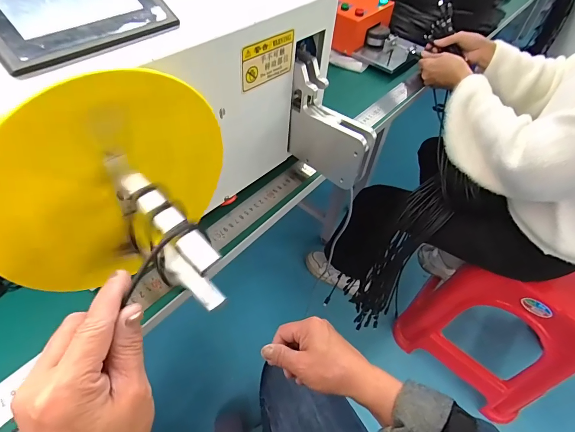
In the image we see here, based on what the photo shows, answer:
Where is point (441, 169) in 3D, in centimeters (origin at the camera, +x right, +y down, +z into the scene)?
(33.0, -10.0, 73.7)

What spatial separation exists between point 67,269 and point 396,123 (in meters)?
1.088

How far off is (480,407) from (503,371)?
26.2cm

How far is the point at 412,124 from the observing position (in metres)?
1.126

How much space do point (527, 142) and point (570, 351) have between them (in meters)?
0.521

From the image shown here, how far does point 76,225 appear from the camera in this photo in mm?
254

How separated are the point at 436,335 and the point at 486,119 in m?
0.656

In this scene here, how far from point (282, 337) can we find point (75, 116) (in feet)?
0.930

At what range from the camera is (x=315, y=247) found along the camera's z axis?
4.477ft

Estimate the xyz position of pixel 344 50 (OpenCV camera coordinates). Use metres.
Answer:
(0.130, -0.379, 0.789)

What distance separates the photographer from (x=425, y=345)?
1.064 meters

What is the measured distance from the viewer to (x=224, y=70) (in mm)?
347

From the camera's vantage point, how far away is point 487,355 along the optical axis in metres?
1.208

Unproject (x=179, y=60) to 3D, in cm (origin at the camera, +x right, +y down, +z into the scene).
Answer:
(-9.5, -13.7, 30.2)

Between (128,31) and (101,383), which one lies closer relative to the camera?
(101,383)

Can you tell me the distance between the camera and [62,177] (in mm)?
227

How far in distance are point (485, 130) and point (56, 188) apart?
2.207 ft

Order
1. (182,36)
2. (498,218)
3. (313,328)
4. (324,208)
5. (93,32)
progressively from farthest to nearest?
(324,208) → (498,218) → (313,328) → (182,36) → (93,32)

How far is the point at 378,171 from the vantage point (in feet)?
4.162

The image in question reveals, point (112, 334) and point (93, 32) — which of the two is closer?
point (112, 334)

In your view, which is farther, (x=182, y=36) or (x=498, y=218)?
(x=498, y=218)

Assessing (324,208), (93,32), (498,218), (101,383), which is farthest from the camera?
(324,208)

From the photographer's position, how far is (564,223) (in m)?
0.613
